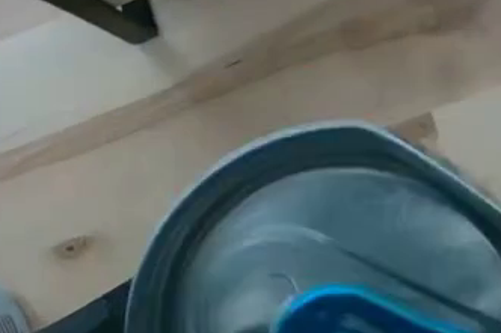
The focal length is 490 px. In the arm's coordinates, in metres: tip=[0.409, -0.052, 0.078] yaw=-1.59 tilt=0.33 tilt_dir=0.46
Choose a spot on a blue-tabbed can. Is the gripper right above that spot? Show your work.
Blue-tabbed can: pixel (353, 323)
Where the gripper would land: (360, 259)
Gap right in the image ≈ 0.002 m
Gap up in the image ≈ 0.002 m
Image right, in the arm's axes = (cos(yaw), sin(yaw)) = (cos(-1.59), sin(-1.59)) = (-0.019, -1.000)
Image up, in the arm's axes = (-sin(yaw), cos(yaw)) = (1.000, -0.019)
Move = gap right × image right + gap up × image up = 0.002 × (-0.019, -1.000) + 0.002 × (1.000, -0.019) = (0.002, -0.002) m
New position = tip + move = (0.409, -0.052) + (0.002, -0.002) = (0.411, -0.054) m
Distance to move = √(0.002² + (-0.002)²) = 0.003 m
Lined up (within 0.02 m)? 0.003 < 0.02, so yes
